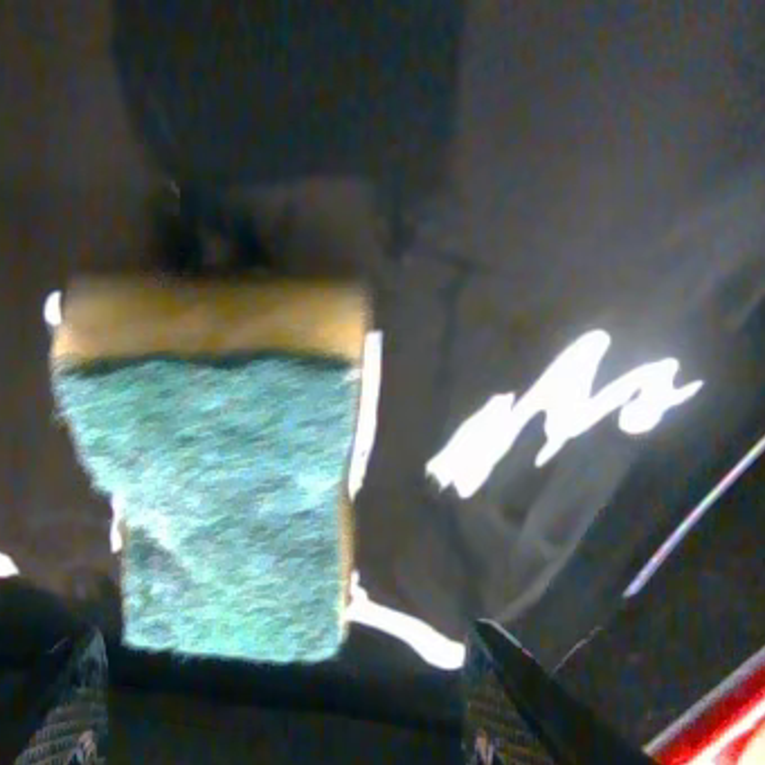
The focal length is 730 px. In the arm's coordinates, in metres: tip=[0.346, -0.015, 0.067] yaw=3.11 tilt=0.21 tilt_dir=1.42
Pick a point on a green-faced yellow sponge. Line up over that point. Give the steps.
Green-faced yellow sponge: pixel (232, 507)
Where the gripper would land: (294, 421)
Error right in the image ≈ -0.012 m
Error up in the image ≈ -0.022 m
Image right, in the arm's axes = (cos(yaw), sin(yaw)) = (cos(3.11), sin(3.11)) = (-1.000, 0.032)
Image up, in the arm's axes = (-sin(yaw), cos(yaw)) = (-0.032, -1.000)
Move = error right · image right + error up · image up = -0.012 · (-1.000, 0.032) + (-0.022) · (-0.032, -1.000) = (0.013, 0.022) m
New position = tip + move = (0.346, -0.015) + (0.013, 0.022) = (0.359, 0.007) m
Length of the move = √(0.013² + 0.022²) = 0.026 m
Lined up to begin with (within 0.02 m)? 0.026 ≥ 0.02, so no
